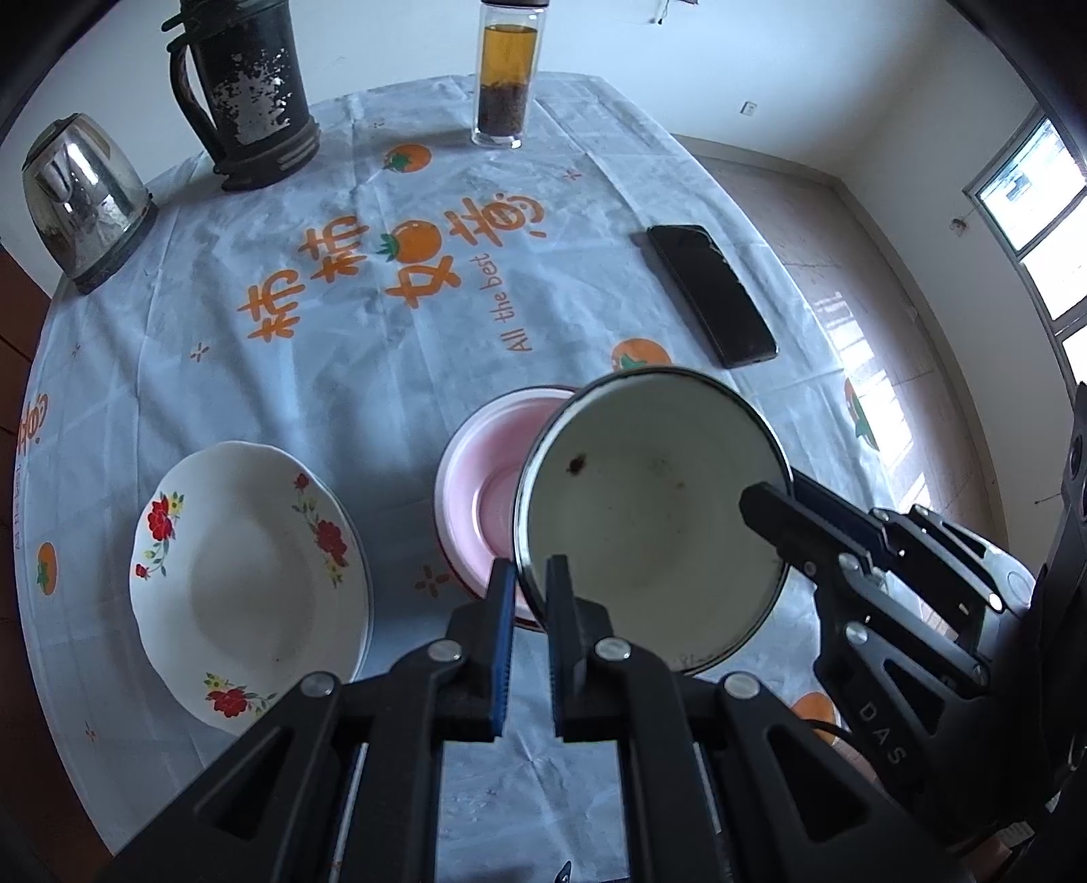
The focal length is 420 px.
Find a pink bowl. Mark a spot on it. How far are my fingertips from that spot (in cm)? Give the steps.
Where the fingertips would meet: pixel (531, 572), depth ≈ 13.1 cm
Pink bowl: pixel (484, 455), depth ≈ 22.1 cm
Forward = object depth - fingertip depth = 22.1 - 13.1 = 9.0 cm
Right of the fingertips ≈ -2.5 cm
Down from the fingertips ≈ -4.0 cm
Straight-line distance = √(forward² + right² + down²) = √(9.0² + (-2.5)² + (-4.0)²) = 10.2 cm
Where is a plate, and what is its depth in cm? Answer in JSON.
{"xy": [246, 571], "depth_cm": 20.8}
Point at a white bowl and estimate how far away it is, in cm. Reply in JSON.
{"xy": [632, 485], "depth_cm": 16.2}
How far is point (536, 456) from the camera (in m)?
0.123
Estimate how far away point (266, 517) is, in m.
0.214
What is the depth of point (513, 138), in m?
0.360
